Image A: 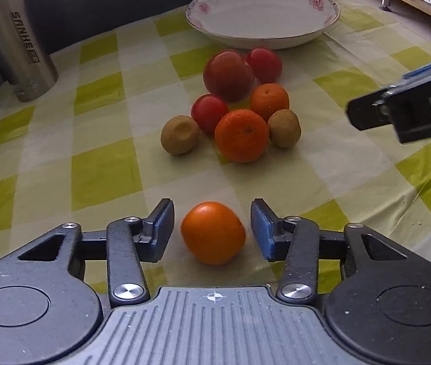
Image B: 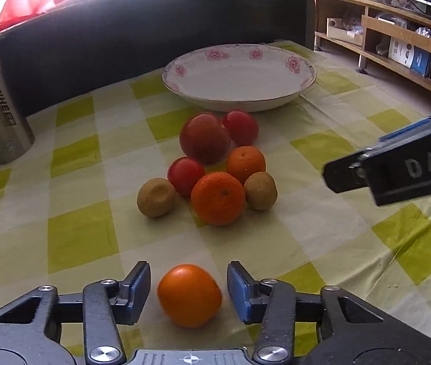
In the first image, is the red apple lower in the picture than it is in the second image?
No.

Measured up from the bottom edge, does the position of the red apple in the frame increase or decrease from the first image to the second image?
Decrease.

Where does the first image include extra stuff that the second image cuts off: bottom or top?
Bottom.

